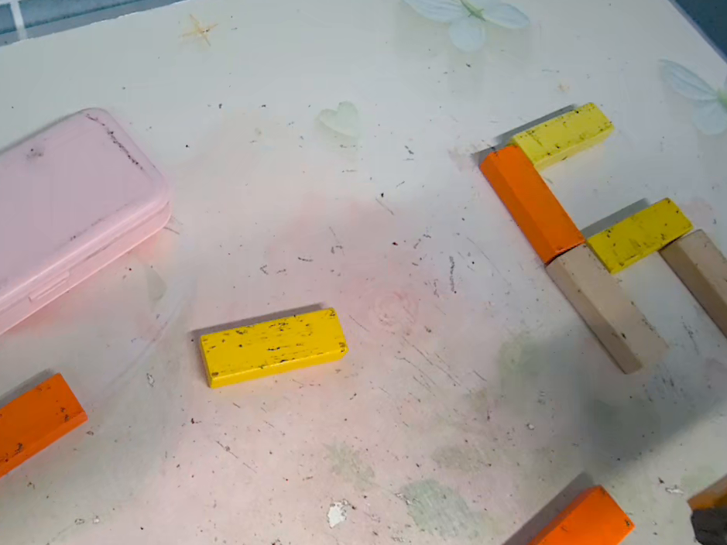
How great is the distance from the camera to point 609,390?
0.40 m

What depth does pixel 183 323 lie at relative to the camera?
31.6 centimetres

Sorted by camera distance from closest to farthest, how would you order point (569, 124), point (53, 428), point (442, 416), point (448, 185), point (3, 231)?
point (53, 428) < point (3, 231) < point (442, 416) < point (448, 185) < point (569, 124)

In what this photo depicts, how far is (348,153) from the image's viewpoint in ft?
1.39

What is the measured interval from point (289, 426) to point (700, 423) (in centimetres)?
28.5

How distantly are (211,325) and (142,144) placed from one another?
0.471 ft

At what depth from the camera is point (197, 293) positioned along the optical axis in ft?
1.08

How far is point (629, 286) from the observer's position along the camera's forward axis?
448mm

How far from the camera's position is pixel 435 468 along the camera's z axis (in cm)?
32.6

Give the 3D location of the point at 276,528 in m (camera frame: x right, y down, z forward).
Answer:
(-0.048, 0.136, 0.277)

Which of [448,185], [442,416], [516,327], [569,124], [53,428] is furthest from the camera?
[569,124]

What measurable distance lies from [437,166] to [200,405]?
0.26 m

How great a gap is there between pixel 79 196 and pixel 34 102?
0.369 ft

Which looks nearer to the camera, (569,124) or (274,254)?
(274,254)

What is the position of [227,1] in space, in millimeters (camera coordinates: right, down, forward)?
(-118, -208, 464)

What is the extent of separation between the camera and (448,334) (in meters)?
0.38

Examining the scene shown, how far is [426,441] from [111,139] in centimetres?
27.1

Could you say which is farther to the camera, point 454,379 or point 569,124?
point 569,124

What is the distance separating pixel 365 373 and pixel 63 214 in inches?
8.28

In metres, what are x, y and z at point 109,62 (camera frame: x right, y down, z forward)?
(-0.196, -0.151, 0.398)

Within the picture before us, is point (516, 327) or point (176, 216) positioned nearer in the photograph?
point (176, 216)

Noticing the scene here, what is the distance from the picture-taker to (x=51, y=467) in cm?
24.9

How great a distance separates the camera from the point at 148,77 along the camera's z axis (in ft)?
1.32
